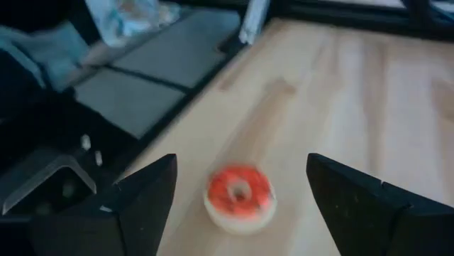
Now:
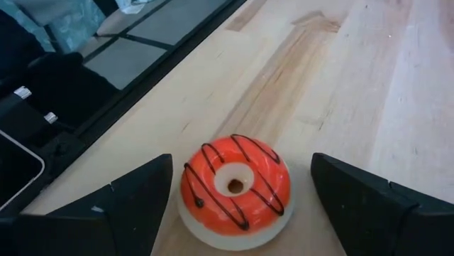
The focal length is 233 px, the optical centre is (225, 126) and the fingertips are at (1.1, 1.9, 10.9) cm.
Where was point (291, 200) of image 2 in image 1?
[271, 207]
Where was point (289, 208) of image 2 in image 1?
[270, 211]
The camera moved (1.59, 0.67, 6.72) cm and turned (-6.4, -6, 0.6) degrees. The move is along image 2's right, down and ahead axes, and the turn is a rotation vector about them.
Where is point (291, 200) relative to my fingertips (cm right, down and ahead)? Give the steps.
Same point in image 1: (271, 207)
Lens distortion: small
Without the rotation = (271, 207) rotated by (6.4, 6, -0.6) degrees = (296, 180)
Disparity in y = 180 - 200 = -20 px
Pixels from centre = 180 - 126 = 54 px
Depth = (focal length * move down - pixels from centre * move ahead) / disparity = (233 * 0.67 - 54 * 6.72) / (-20) = (156.11 - 362.88) / (-20) = -206.77 / (-20) = 10.3 cm
Right of the camera = (x - centre x) * depth / focal length = (291 - 225) * 10.3 / 233 = 2.9 cm
Down from the camera = (y - centre y) * depth / focal length = (200 - 126) * 10.3 / 233 = 3.3 cm
From the fingertips = (right, down, depth) - fingertips = (2.9, 3.3, 10.3) - (1.1, 1.9, 10.9) = (1.8, 1.4, -0.6) cm
If I closed now, would that point be between the fingertips? maybe
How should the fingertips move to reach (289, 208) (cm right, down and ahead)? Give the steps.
Same point in image 1: (270, 211)
Lens distortion: small
Without the rotation = (270, 211) rotated by (6.4, 6, -0.6) degrees = (295, 184)
Disparity in y = 184 - 208 = -24 px
Pixels from centre = 184 - 126 = 58 px
Depth = (focal length * move down - pixels from centre * move ahead) / disparity = (233 * 0.67 - 58 * 6.72) / (-24) = (156.11 - 389.76) / (-24) = -233.65 / (-24) = 9.7 cm
Right of the camera = (x - centre x) * depth / focal length = (289 - 225) * 9.7 / 233 = 2.7 cm
Down from the camera = (y - centre y) * depth / focal length = (208 - 126) * 9.7 / 233 = 3.4 cm
From the fingertips = (right, down, depth) - fingertips = (2.7, 3.4, 9.7) - (1.1, 1.9, 10.9) = (1.6, 1.5, -1.2) cm
If I closed now, would that point be between the fingertips? maybe
